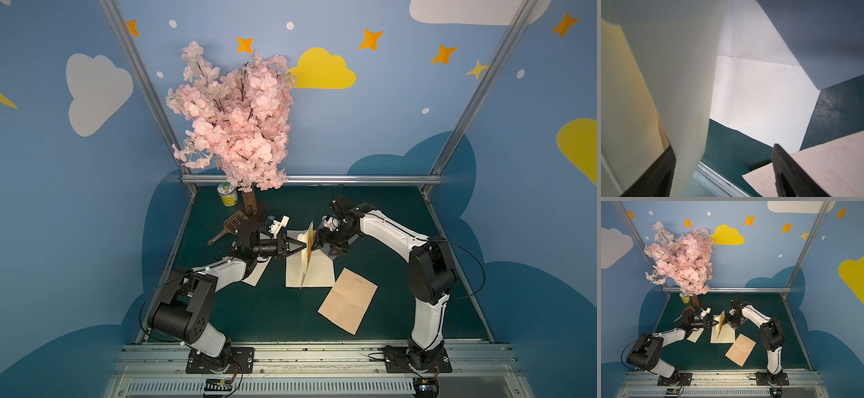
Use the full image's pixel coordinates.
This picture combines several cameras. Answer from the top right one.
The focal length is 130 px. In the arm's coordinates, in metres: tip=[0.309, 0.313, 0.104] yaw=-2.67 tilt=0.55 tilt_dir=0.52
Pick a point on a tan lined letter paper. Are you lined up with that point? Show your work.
Tan lined letter paper: pixel (844, 164)
Where the gripper would land: (760, 92)
Error right in the picture ≈ 0.106 m
Error up in the picture ≈ -0.059 m
Picture right, in the arm's axes = (cos(yaw), sin(yaw)) = (cos(-2.67), sin(-2.67)) = (-0.891, -0.454)
Picture up, in the arm's axes = (-sin(yaw), cos(yaw)) = (0.454, -0.891)
Move = error right × picture right + error up × picture up = 0.106 × (-0.891, -0.454) + (-0.059) × (0.454, -0.891) = (-0.121, 0.004) m
Target = tip + move = (0.309, 0.313) + (-0.121, 0.004) = (0.188, 0.317) m
Distance to move = √((-0.121)² + 0.004²) = 0.121 m
Lined up (within 0.02 m)? 0.121 ≥ 0.02, so no
